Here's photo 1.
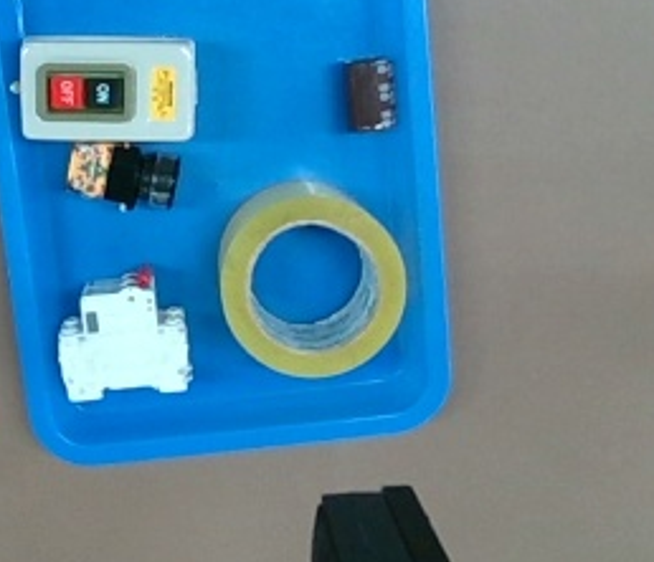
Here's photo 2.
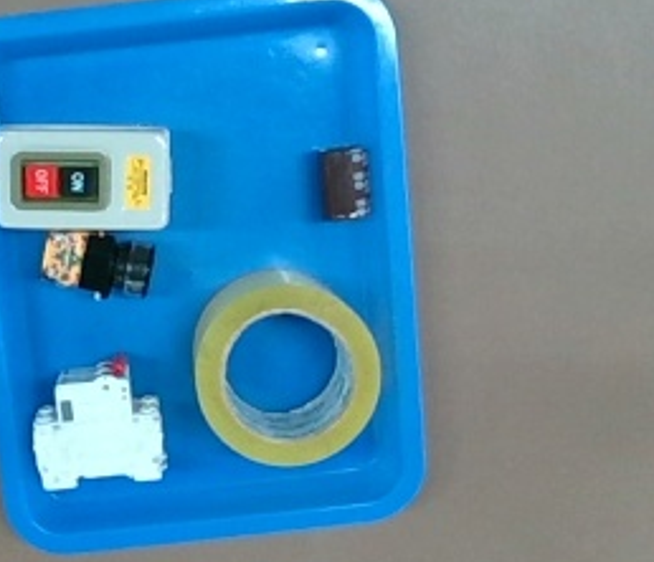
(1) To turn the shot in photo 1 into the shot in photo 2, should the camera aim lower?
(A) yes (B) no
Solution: (B) no
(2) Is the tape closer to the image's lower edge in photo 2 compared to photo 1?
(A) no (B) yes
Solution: (B) yes
